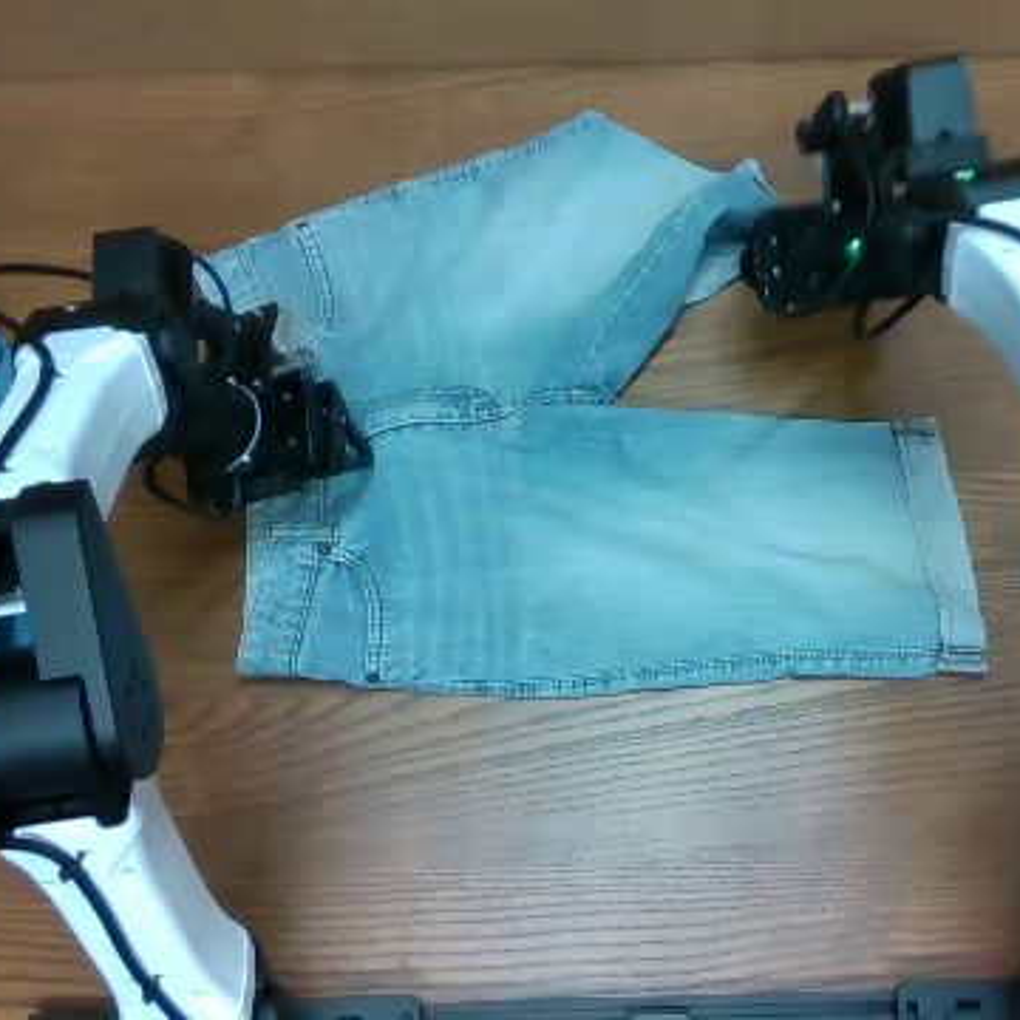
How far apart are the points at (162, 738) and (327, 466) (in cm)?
31.9
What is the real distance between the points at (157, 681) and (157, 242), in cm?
32.6
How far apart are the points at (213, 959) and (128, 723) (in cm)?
19.8
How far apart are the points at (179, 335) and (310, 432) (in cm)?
14.0
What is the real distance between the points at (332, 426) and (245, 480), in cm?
6.7
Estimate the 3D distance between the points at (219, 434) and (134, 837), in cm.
30.5
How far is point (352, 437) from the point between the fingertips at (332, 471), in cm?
4.5
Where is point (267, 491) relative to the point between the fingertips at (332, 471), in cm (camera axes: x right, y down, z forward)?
-2.7, 1.6, -7.9
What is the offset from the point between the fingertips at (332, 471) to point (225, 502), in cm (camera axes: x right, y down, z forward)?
-6.2, 2.3, -5.6
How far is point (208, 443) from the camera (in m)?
0.79
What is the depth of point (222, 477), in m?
0.85
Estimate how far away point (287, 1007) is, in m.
0.72
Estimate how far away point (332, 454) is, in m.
0.84
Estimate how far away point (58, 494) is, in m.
0.50
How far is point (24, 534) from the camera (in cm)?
49.4
